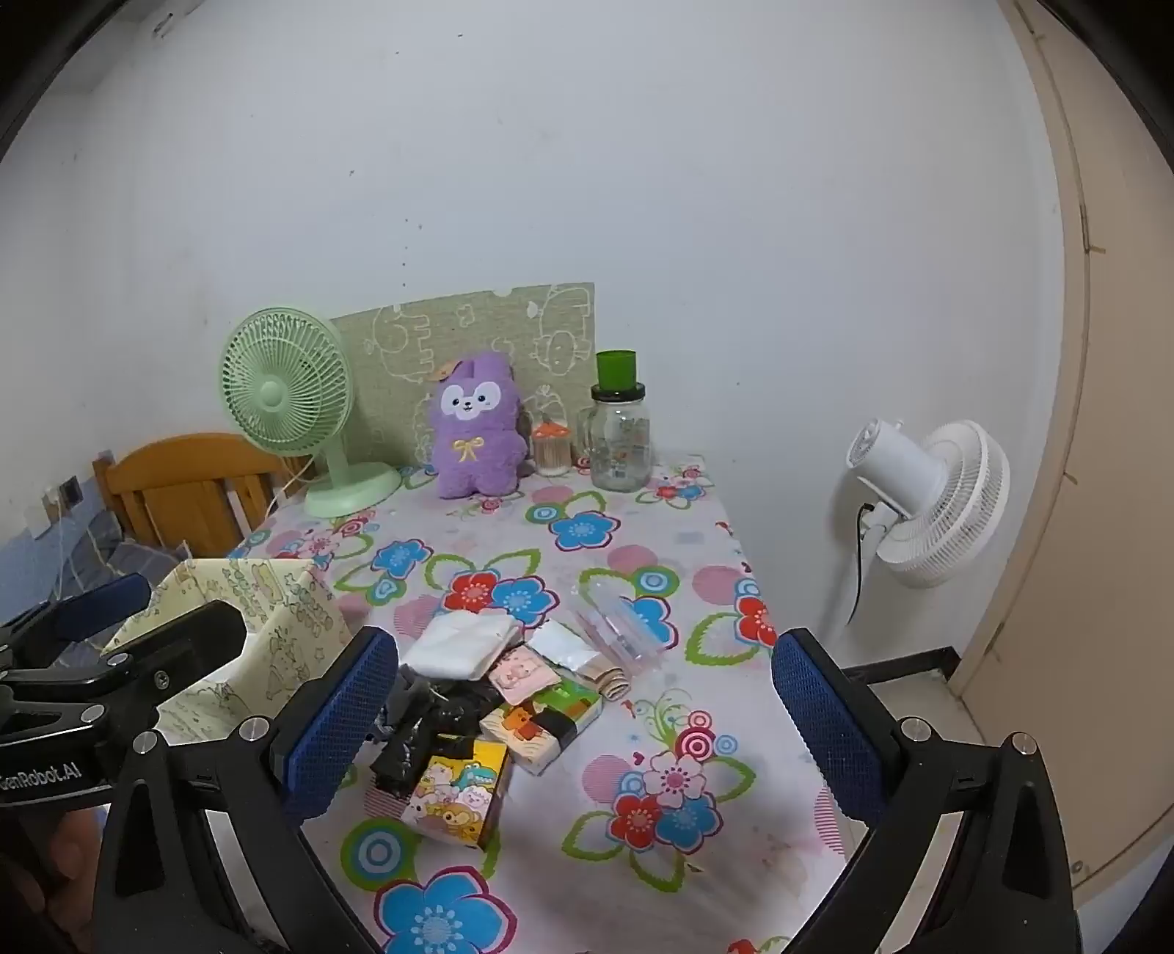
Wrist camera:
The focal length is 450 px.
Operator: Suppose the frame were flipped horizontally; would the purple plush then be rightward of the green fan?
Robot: no
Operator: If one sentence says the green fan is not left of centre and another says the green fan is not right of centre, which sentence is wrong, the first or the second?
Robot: the first
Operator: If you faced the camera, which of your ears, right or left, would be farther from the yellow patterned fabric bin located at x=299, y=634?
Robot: left
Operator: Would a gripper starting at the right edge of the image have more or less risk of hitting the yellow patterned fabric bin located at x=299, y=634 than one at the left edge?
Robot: less
